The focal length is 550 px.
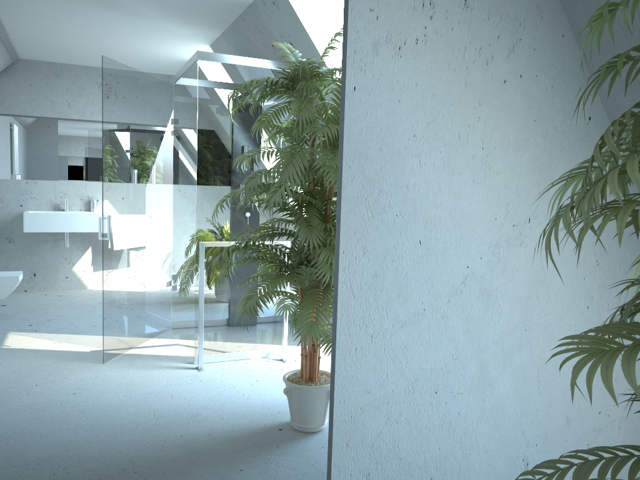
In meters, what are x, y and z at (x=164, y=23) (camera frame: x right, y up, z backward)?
(-0.40, 0.56, -1.43)

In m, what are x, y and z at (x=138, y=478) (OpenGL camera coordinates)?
(-0.50, -0.66, -1.52)

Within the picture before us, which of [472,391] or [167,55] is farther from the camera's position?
[472,391]

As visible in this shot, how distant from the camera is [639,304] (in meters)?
1.12

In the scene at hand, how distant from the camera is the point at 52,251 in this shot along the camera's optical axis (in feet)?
4.54

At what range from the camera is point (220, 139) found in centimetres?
152

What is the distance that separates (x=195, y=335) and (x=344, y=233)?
53cm

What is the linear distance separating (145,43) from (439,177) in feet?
3.16

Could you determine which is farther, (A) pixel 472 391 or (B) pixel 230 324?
(A) pixel 472 391

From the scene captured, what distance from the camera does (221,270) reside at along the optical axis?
61.4 inches

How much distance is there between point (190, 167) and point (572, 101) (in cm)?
139

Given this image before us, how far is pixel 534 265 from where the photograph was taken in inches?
78.7

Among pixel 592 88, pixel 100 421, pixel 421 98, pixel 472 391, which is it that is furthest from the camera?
pixel 472 391

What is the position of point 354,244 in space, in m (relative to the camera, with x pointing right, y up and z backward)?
(0.10, -0.01, -1.70)

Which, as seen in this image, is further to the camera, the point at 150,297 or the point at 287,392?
the point at 287,392

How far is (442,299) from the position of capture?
1.85 metres

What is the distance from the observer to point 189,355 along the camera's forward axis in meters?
1.55

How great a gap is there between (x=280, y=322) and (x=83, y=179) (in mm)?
670

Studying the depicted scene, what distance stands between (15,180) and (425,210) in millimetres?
1170

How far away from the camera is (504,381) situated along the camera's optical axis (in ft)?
6.55

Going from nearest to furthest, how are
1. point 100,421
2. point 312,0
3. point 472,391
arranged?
point 100,421, point 312,0, point 472,391

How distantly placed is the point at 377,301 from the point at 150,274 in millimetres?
697

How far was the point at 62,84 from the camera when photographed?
1355 mm
